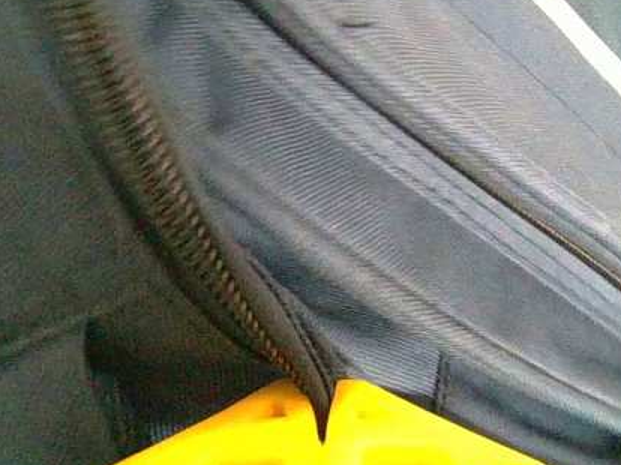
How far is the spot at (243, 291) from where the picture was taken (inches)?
Roughly 3.3in

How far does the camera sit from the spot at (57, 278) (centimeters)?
Roughly 8.8cm

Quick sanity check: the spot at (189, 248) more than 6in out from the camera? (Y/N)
N

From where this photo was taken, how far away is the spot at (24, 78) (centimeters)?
Roughly 8.1cm

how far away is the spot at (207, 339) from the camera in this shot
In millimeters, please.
Roughly 91mm

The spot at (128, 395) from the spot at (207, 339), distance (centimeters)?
Roughly 1.6cm

